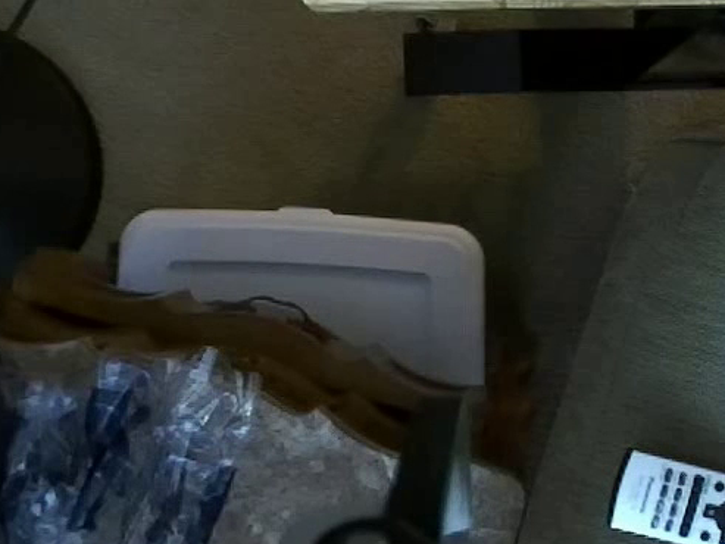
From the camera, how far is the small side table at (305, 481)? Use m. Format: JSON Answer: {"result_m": 0.87}
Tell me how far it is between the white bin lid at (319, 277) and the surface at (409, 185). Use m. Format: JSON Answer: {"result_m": 0.20}
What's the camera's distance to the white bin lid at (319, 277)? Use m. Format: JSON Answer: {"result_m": 1.32}
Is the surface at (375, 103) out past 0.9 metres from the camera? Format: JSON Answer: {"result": true}
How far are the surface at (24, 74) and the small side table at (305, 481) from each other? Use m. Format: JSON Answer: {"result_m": 0.84}
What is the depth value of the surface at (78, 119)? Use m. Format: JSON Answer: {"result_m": 1.49}
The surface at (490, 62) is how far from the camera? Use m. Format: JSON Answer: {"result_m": 1.29}
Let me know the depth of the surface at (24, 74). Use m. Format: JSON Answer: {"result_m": 1.50}
